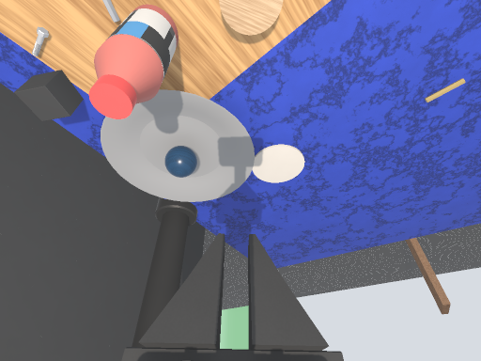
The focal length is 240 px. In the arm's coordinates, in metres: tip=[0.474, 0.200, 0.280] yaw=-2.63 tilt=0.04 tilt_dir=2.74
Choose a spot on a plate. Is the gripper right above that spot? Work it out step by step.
Plate: pixel (185, 127)
Going straight down, the gripper lands at: (237, 55)
Offset right in the image ~ -0.078 m
Offset up in the image ~ -0.106 m
Image right, in the arm's axes = (cos(yaw), sin(yaw)) = (cos(-2.63), sin(-2.63)) = (-0.872, -0.490)
Image up, in the arm's axes = (-sin(yaw), cos(yaw)) = (0.490, -0.872)
Move = offset right * image right + offset up * image up = -0.078 * (-0.872, -0.490) + (-0.106) * (0.490, -0.872) = (0.016, 0.131) m
Goal = tip + move = (0.474, 0.200) + (0.016, 0.131) = (0.490, 0.331) m
Length of the move = sqrt(0.016**2 + 0.131**2) = 0.132 m
Lined up (within 0.02 m)? 0.132 >= 0.02, so no
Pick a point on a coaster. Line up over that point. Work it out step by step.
Coaster: pixel (278, 164)
Going straight down, the gripper lands at: (237, 55)
Offset right in the image ~ 0.075 m
Offset up in the image ~ -0.182 m
Image right, in the arm's axes = (cos(yaw), sin(yaw)) = (cos(-2.63), sin(-2.63)) = (-0.872, -0.490)
Image up, in the arm's axes = (-sin(yaw), cos(yaw)) = (0.490, -0.872)
Move = offset right * image right + offset up * image up = 0.075 * (-0.872, -0.490) + (-0.182) * (0.490, -0.872) = (-0.155, 0.122) m
Goal = tip + move = (0.474, 0.200) + (-0.155, 0.122) = (0.319, 0.322) m
Length of the move = sqrt((-0.155)**2 + 0.122**2) = 0.197 m
Lined up to begin with (within 0.02 m)? 0.197 >= 0.02, so no
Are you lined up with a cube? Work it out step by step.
Cube: pixel (50, 95)
Going straight down, the gripper lands at: (237, 55)
Offset right in the image ~ -0.221 m
Offset up in the image ~ -0.033 m
Image right, in the arm's axes = (cos(yaw), sin(yaw)) = (cos(-2.63), sin(-2.63)) = (-0.872, -0.490)
Image up, in the arm's axes = (-sin(yaw), cos(yaw)) = (0.490, -0.872)
Move = offset right * image right + offset up * image up = -0.221 * (-0.872, -0.490) + (-0.033) * (0.490, -0.872) = (0.177, 0.137) m
Goal = tip + move = (0.474, 0.200) + (0.177, 0.137) = (0.651, 0.337) m
Length of the move = sqrt(0.177**2 + 0.137**2) = 0.224 m
Lined up (within 0.02 m)? 0.224 >= 0.02, so no
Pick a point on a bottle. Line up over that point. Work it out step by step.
Bottle: pixel (133, 61)
Going straight down, the gripper lands at: (237, 55)
Offset right in the image ~ -0.081 m
Offset up in the image ~ 0.039 m, ignoring height (the point only appears below the landing spot because of the viewpoint)
Image right, in the arm's axes = (cos(yaw), sin(yaw)) = (cos(-2.63), sin(-2.63)) = (-0.872, -0.490)
Image up, in the arm's axes = (-sin(yaw), cos(yaw)) = (0.490, -0.872)
Move = offset right * image right + offset up * image up = -0.081 * (-0.872, -0.490) + 0.039 * (0.490, -0.872) = (0.090, 0.006) m
Goal = tip + move = (0.474, 0.200) + (0.090, 0.006) = (0.564, 0.206) m
Length of the move = sqrt(0.090**2 + 0.006**2) = 0.090 m
Lined up to begin with (within 0.02 m)? 0.090 >= 0.02, so no
